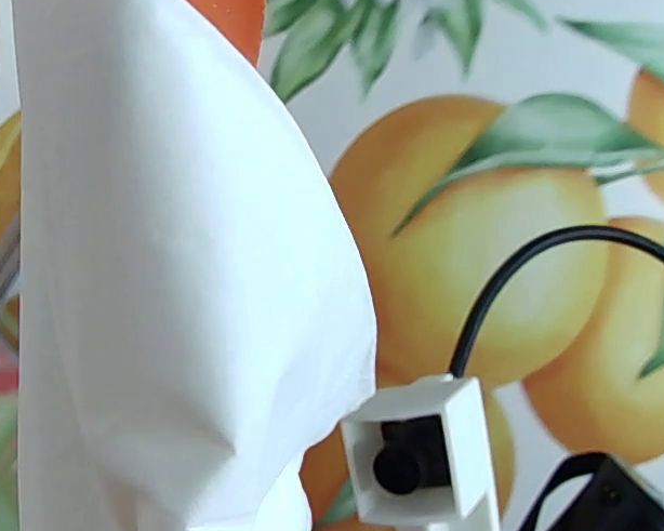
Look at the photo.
From where this photo was taken, how far away is the point at x=168, y=47?
[1] 3.8 cm
[2] 7.2 cm
[3] 1.0 cm
[4] 2.0 cm
[2] 7.2 cm
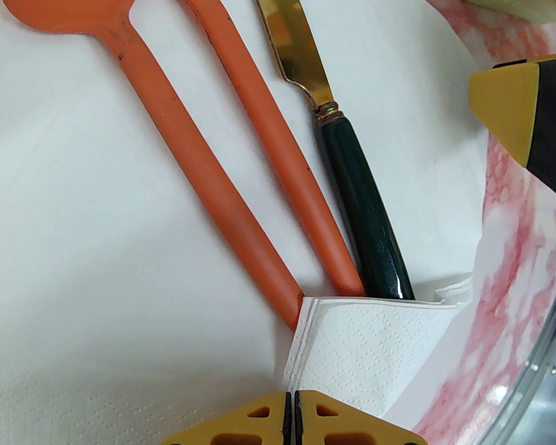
From where this photo was taken, how far away is the point at x=330, y=21?
[1] 14.5 cm
[2] 9.9 cm
[3] 21.2 cm
[4] 31.0 cm
[2] 9.9 cm
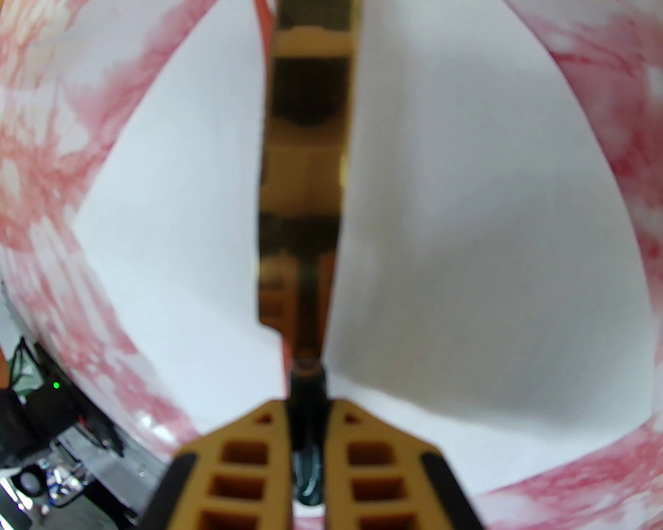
From where this photo was taken, how far away is the point at x=492, y=351?
[1] 4.6 cm
[2] 8.2 cm
[3] 25.8 cm
[4] 14.5 cm
[2] 8.2 cm
